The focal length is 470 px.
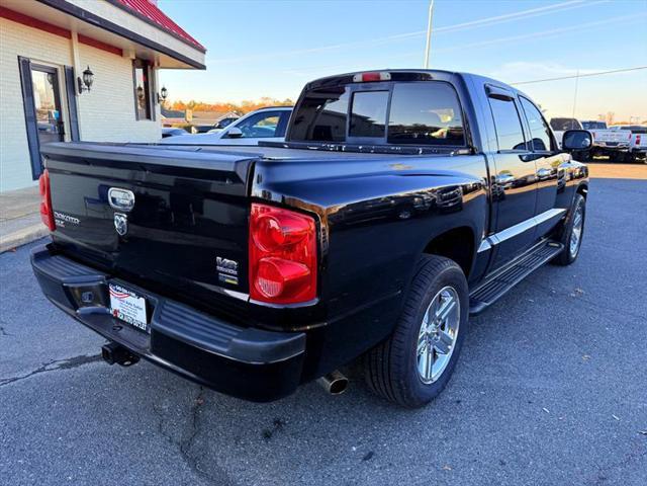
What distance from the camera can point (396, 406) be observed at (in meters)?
2.83

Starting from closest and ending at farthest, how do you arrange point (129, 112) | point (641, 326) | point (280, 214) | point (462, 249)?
point (280, 214) → point (462, 249) → point (641, 326) → point (129, 112)

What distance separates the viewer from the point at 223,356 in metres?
1.89

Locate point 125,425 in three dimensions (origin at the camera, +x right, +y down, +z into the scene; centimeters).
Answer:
(-109, 101, 260)

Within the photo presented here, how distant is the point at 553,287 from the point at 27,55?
10.4 metres

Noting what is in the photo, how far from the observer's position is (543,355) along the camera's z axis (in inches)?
139

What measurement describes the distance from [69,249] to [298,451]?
5.96ft

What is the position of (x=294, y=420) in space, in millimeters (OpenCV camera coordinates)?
(-165, 1016, 2689)

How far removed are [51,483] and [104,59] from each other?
40.8 ft

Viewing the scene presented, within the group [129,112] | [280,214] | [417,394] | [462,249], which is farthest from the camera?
[129,112]

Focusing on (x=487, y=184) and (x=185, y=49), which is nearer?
(x=487, y=184)

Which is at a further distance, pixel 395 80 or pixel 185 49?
pixel 185 49

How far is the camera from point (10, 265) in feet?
17.0

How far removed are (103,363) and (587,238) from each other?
23.7 ft

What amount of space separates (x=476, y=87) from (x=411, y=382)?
7.16 feet

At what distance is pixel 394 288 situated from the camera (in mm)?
2338

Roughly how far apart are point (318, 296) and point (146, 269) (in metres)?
0.96

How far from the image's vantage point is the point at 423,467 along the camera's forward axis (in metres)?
2.35

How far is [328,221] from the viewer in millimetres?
1885

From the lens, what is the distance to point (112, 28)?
10023 millimetres

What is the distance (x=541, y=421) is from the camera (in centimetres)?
272

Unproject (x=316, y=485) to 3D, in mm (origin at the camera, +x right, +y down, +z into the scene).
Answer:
(-31, 1142, 2215)

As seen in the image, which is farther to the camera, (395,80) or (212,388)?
(395,80)
